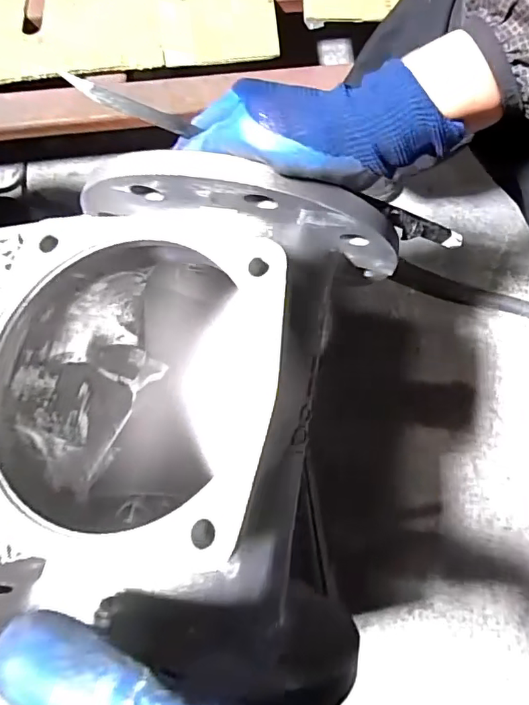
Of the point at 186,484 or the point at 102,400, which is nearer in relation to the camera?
the point at 102,400

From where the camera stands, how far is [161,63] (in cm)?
59.4

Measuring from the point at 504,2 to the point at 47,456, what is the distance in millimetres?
330

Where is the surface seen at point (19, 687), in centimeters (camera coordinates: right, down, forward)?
(-8.1, 10.8, 23.1)

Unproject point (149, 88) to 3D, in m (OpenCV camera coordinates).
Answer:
(-0.141, -0.330, 0.603)

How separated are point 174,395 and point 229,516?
0.596 feet

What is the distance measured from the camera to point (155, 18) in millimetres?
591

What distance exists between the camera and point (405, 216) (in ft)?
1.079

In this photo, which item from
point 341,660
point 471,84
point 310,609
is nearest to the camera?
point 471,84

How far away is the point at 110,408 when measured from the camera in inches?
14.55

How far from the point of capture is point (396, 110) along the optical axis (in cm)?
22.7

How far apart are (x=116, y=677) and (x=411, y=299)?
21.14 inches

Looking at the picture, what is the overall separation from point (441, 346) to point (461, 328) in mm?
37

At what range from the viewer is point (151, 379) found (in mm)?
393

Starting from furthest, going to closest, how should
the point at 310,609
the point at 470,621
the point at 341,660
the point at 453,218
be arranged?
the point at 453,218 > the point at 470,621 > the point at 310,609 > the point at 341,660

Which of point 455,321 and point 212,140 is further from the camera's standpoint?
point 455,321

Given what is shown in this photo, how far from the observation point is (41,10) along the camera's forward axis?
636 millimetres

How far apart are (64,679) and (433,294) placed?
0.558 metres

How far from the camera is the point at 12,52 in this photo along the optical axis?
60.9 centimetres

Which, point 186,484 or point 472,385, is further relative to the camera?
point 472,385

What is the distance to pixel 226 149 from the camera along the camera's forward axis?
25.8cm

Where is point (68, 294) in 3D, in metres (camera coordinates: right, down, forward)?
(-0.105, -0.038, 0.305)

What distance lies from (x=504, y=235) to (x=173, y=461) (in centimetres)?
52.4
